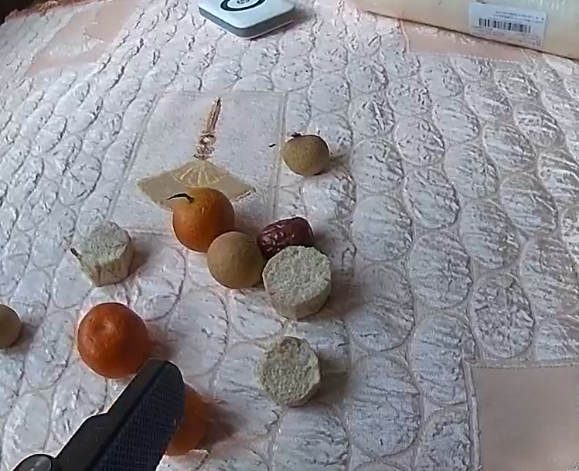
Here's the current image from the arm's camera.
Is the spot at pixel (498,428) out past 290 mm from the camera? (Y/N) N
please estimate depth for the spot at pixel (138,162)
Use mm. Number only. 307
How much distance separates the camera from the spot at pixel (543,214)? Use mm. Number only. 233
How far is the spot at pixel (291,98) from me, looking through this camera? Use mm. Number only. 324
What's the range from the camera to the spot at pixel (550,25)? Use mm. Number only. 291
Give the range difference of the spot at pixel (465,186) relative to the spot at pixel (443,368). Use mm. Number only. 62
